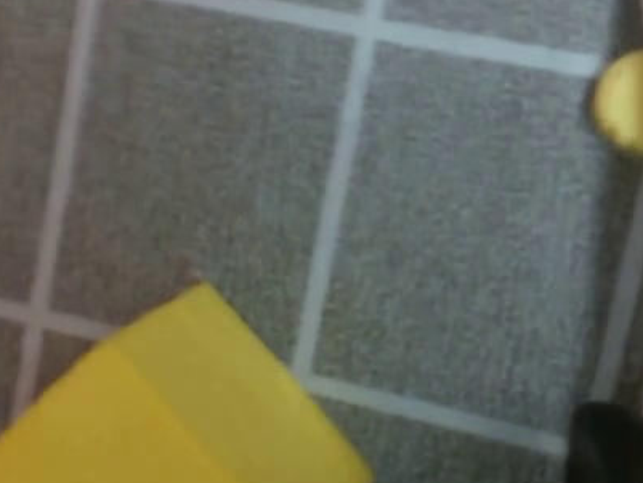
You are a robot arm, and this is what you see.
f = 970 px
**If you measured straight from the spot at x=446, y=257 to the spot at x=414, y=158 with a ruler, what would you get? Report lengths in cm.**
Estimated: 1.4 cm.

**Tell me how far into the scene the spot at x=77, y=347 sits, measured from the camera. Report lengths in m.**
That's 0.142 m.

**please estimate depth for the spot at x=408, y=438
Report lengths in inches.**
5.3 in or so.

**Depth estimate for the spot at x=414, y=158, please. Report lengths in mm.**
131 mm from the camera.

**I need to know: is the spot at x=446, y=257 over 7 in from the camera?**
nope

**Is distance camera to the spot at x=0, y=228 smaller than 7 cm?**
nope

